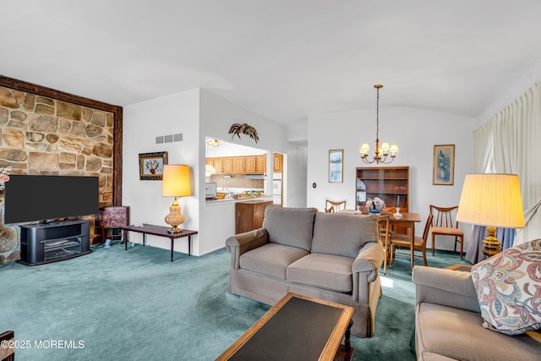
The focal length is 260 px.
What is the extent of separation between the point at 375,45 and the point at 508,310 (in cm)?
256

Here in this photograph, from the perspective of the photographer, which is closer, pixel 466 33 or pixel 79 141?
pixel 466 33

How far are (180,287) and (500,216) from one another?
10.3 ft

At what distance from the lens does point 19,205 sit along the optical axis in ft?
12.5

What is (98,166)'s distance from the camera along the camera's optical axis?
5.04 m

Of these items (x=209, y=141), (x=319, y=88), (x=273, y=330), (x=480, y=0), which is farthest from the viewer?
(x=209, y=141)

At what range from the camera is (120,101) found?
495cm

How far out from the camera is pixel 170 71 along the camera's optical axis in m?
3.59

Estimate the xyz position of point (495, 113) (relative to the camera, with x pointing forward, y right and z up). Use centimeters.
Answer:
(360, 317, 94)

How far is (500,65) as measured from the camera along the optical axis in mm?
2832

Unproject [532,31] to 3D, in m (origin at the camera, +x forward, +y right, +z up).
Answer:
(2.20, 2.24, 1.28)

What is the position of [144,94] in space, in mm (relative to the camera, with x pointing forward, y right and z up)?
(4578, -2259, 1541)

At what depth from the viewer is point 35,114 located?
4152 millimetres

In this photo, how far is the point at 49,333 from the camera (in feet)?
7.02

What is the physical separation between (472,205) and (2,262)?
602cm

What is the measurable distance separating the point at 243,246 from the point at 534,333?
2.25m

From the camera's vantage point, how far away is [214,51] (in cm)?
302

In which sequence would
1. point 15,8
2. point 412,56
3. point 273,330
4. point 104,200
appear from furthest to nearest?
point 104,200, point 412,56, point 15,8, point 273,330

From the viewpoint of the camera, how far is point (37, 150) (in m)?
4.21

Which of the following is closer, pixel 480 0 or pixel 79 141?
pixel 480 0

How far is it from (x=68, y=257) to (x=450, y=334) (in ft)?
16.4

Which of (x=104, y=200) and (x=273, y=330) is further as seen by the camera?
(x=104, y=200)

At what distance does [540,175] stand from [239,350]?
3.01 metres
